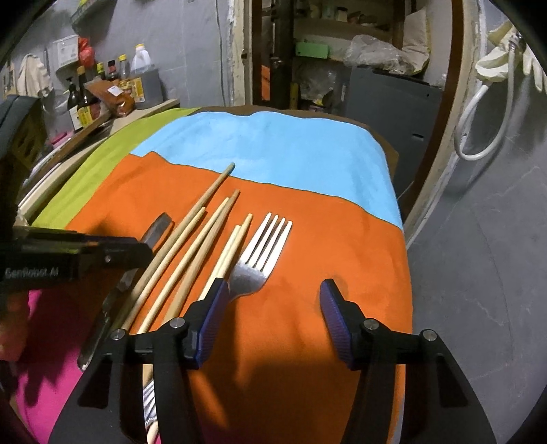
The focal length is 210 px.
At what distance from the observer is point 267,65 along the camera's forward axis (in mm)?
1020

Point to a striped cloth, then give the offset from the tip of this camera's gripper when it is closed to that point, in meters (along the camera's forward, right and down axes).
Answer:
[325,239], offset (0.024, 0.039, -0.028)

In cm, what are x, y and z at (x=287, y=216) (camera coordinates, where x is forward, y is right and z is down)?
(16.9, 1.3, -0.9)

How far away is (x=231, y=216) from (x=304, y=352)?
0.388 ft

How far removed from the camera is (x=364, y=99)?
0.730 m

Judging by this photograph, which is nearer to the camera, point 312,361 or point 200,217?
point 312,361

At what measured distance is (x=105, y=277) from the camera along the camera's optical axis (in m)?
0.130

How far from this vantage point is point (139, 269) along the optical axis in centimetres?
13.5

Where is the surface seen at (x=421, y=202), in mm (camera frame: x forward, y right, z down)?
(653, 577, -99)

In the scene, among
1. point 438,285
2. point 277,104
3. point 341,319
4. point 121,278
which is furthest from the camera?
point 277,104

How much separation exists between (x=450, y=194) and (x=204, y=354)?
2.752 ft

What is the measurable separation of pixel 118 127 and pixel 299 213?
22.59 inches

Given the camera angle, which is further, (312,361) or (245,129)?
(245,129)

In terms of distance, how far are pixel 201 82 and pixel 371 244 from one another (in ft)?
2.271

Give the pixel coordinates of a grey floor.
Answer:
[479, 256]

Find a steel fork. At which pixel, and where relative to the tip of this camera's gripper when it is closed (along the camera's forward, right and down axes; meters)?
(263, 249), offset (0.021, -0.007, -0.021)

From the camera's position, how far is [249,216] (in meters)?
0.171

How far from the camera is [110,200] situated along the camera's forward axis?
0.609ft

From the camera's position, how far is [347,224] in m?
0.161

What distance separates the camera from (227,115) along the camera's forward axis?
0.308 m
